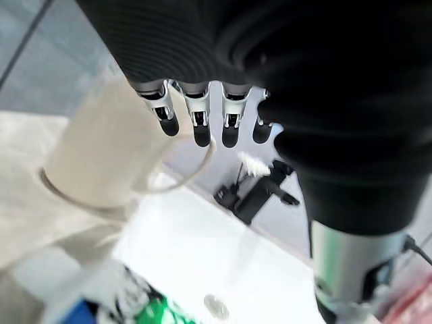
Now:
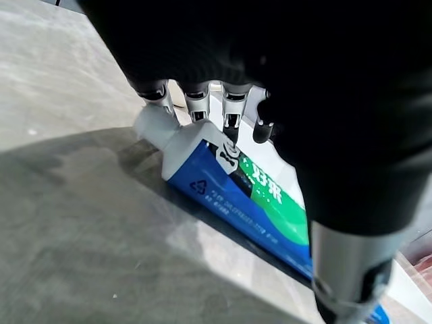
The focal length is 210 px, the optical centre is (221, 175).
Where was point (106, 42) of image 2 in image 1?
on the gripper
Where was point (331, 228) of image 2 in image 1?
on the gripper
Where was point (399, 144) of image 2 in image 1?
on the gripper
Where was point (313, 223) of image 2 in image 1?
on the gripper
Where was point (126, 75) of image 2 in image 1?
on the gripper
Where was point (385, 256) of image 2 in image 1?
on the gripper
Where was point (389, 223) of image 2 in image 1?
on the gripper
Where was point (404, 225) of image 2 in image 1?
on the gripper
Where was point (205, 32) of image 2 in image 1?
on the gripper
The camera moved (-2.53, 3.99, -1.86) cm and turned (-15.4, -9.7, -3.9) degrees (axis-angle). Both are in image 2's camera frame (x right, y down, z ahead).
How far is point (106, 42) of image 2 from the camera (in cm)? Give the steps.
In image 1: it moves with the camera, so can't triangulate
Depth by eye ≈ 7.2 cm
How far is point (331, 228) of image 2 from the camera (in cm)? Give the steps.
In image 1: it moves with the camera, so can't triangulate
Depth by eye ≈ 6.8 cm
